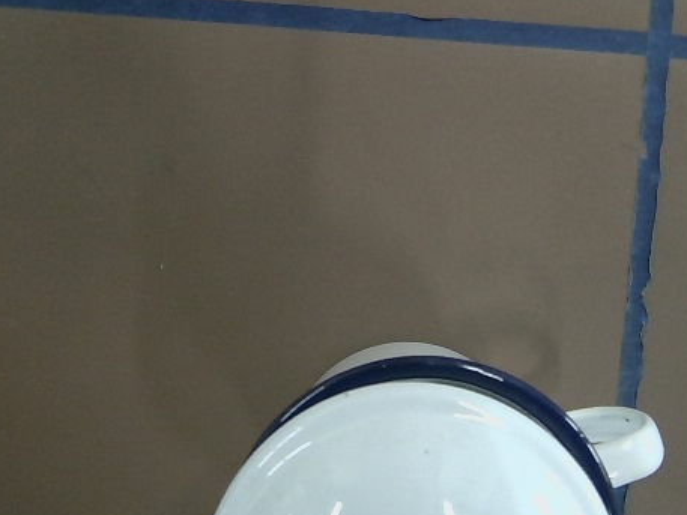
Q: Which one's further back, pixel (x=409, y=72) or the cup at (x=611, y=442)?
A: pixel (x=409, y=72)
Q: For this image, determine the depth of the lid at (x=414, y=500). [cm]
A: ~15.0 centimetres
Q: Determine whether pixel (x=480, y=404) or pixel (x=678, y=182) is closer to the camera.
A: pixel (x=480, y=404)
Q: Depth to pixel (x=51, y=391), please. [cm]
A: ~29.5 centimetres
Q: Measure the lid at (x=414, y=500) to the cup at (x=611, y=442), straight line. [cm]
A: ~8.9 centimetres
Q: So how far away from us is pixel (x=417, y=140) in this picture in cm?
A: ~28.9 centimetres
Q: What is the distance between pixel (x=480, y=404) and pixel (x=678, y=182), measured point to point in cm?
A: ~17.8 centimetres
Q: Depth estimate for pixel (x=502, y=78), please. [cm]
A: ~28.7 centimetres
